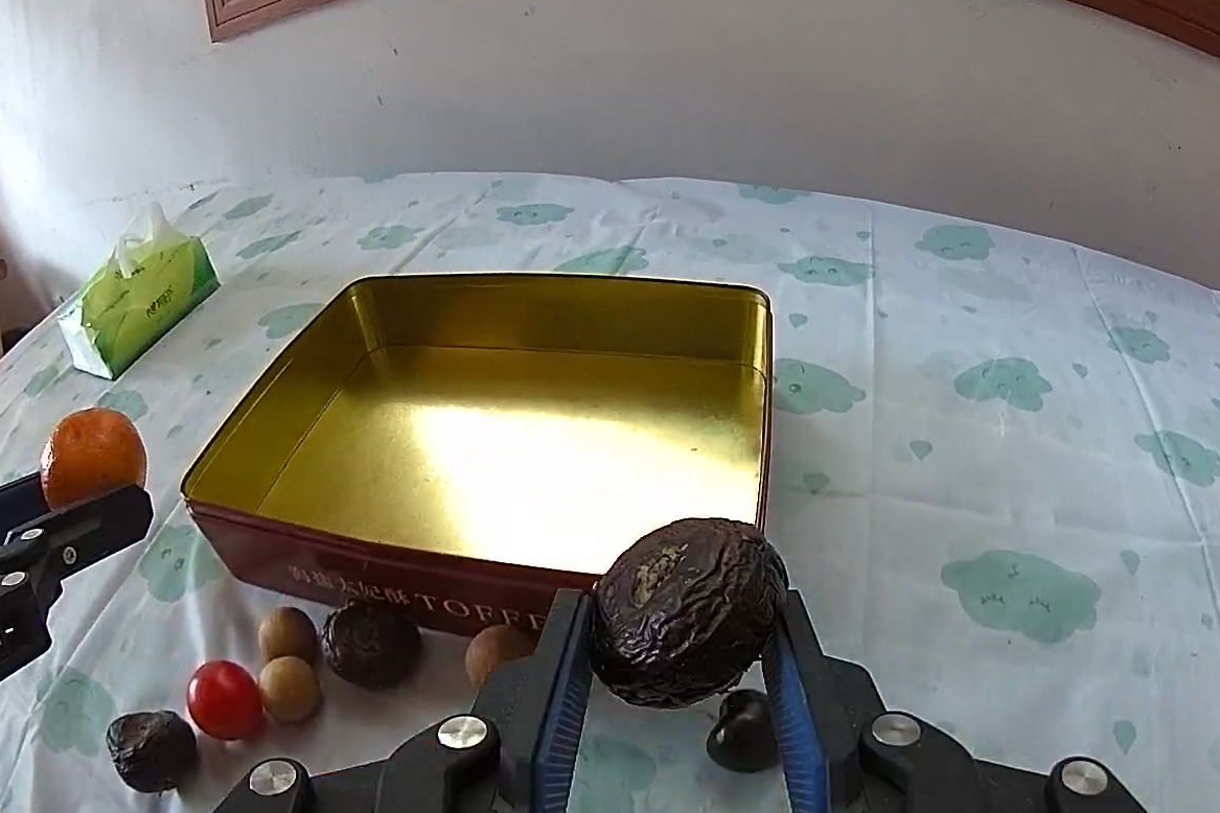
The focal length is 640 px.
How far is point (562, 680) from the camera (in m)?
0.09
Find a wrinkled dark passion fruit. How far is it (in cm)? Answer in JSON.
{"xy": [688, 605], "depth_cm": 10.3}
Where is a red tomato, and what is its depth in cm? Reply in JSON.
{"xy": [223, 695], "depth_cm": 17.4}
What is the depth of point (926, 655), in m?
0.21
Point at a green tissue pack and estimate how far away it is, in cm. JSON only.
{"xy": [159, 271], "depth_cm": 37.5}
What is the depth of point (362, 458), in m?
0.29
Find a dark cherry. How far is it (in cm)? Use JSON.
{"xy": [740, 742], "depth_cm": 17.9}
